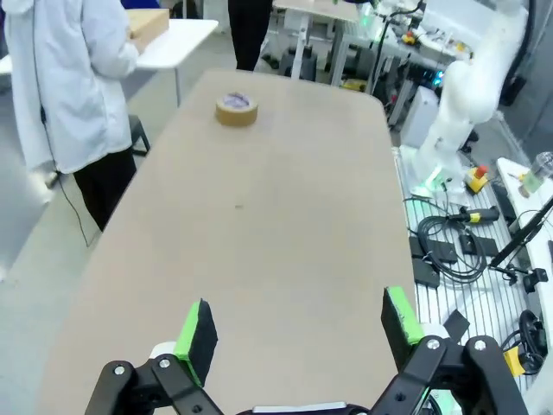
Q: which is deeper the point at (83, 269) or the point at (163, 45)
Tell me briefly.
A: Probably the point at (83, 269).
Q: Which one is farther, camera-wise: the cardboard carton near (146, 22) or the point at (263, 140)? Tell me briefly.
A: The cardboard carton near (146, 22) is further.
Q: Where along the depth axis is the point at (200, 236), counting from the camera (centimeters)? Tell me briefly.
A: Close to 55.9 cm.
